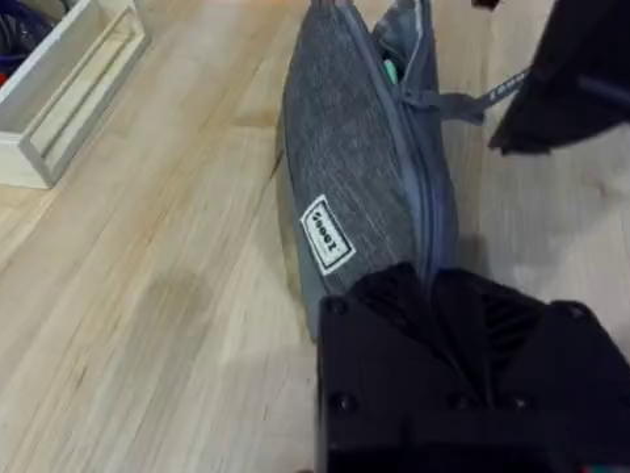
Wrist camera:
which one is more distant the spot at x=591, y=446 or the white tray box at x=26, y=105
the white tray box at x=26, y=105
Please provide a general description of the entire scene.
A grey pouch with a small label lies on a light wooden surface, with black gripper parts in the foreground. Part of a pale, open box is visible in the upper left corner.
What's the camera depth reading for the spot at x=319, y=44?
approximately 27.9cm
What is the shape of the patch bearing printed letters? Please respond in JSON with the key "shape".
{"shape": "rectangular"}
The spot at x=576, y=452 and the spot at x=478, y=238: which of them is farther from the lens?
the spot at x=478, y=238
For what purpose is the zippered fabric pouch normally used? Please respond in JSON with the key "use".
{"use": "holding small items such as pens and pencils"}
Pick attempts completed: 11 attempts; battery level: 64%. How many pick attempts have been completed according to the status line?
According to the status line, 11 attempts have been completed.
